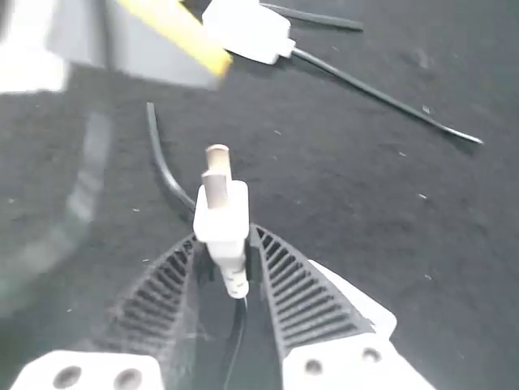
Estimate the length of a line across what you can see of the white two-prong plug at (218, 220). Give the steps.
True size ≈ 1.7 cm
Edges: (194, 220), (249, 221)
Apparent size = sqrt((249 - 194)^2 + (221 - 220)^2) = 55 px
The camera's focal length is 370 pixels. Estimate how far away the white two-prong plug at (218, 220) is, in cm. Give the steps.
Distance = focal length * true size / apparent size = 370 * 1.7 / 55 = 11.4 cm
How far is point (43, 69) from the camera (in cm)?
23.2
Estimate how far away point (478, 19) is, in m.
0.286
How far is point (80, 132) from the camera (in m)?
0.214
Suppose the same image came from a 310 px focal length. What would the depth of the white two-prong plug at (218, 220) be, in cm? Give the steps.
Distance = focal length * true size / apparent size = 310 * 1.7 / 55 = 9.6 cm
